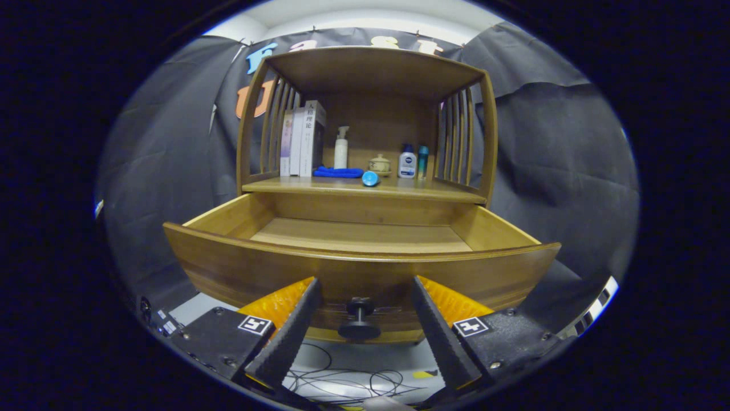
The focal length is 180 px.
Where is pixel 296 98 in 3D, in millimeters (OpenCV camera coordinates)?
(-273, -471, 519)

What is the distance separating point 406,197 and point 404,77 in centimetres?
43.6

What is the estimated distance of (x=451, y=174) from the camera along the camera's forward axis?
0.519 metres

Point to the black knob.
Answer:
[359, 319]

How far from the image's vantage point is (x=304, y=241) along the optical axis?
34.7cm

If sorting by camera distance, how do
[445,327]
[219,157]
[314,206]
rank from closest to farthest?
[445,327], [314,206], [219,157]

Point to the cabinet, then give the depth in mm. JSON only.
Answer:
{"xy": [365, 114], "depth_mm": 596}

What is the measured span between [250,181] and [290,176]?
15.2 centimetres

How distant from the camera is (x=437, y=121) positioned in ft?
1.937

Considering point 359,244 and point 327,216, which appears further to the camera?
point 327,216

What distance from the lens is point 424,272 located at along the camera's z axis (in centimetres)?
13.2

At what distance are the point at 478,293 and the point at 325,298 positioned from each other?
0.491 ft

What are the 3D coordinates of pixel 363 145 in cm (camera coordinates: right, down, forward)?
(-2.6, -26.6, 63.3)

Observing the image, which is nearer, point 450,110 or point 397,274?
point 397,274

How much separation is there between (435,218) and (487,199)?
156mm

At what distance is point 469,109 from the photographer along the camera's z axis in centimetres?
36.7

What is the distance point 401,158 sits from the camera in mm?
621

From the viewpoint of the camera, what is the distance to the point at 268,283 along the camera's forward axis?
13.2 centimetres

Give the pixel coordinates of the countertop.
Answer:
[433, 189]

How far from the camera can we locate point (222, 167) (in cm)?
83.7
